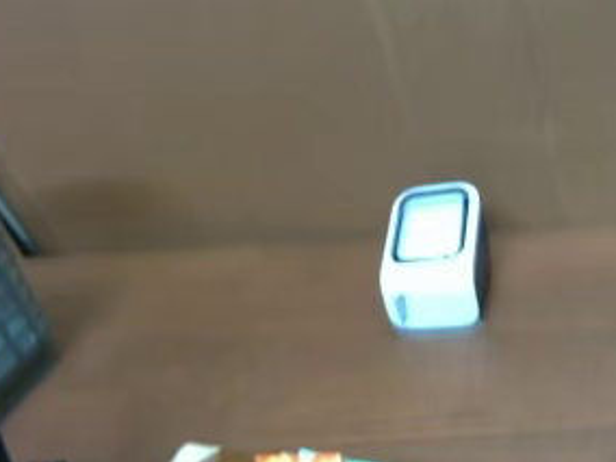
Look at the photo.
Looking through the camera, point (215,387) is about 70 centimeters away.
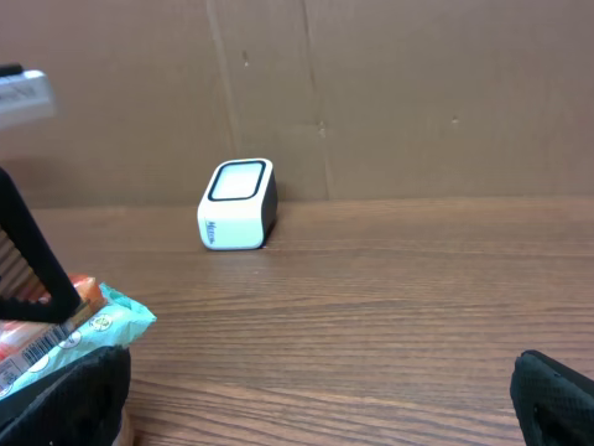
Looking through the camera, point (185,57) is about 62 centimeters away.
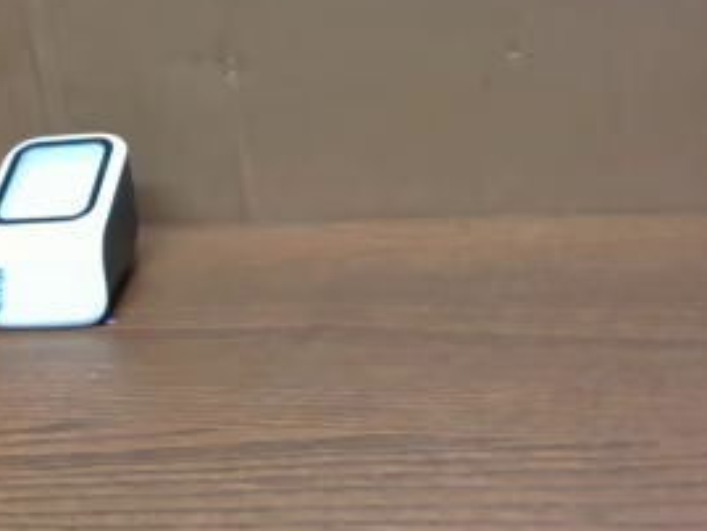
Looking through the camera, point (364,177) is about 63 centimeters away.
